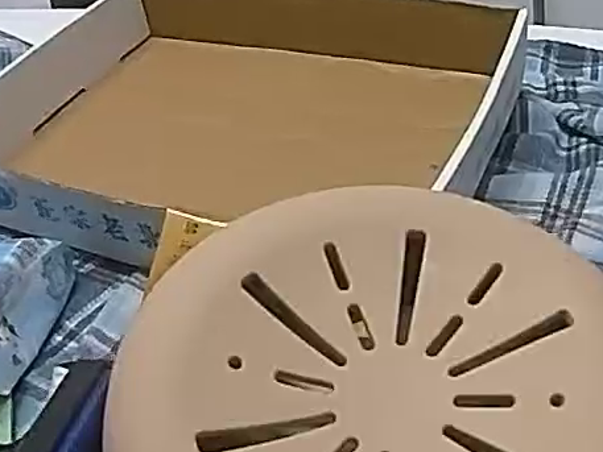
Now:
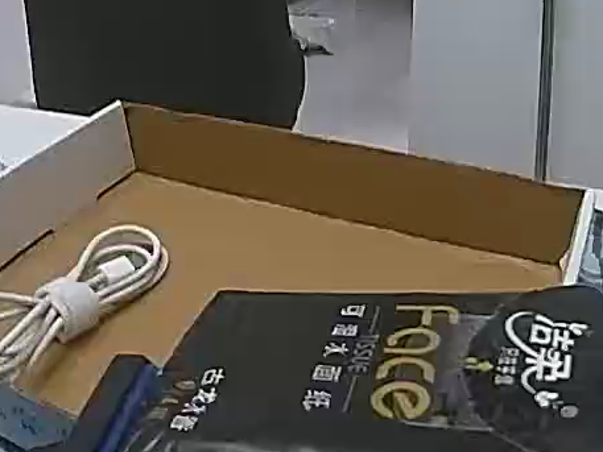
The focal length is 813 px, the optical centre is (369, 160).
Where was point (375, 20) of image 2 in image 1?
out of view
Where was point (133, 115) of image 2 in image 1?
out of view
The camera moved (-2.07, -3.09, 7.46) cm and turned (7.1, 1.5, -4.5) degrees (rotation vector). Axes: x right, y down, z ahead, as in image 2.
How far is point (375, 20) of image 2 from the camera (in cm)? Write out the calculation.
In image 1: out of view, so can't triangulate
Estimated depth ≈ 356.1 cm
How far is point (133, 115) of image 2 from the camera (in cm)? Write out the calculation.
In image 1: out of view, so can't triangulate
Estimated depth ≈ 40.9 cm
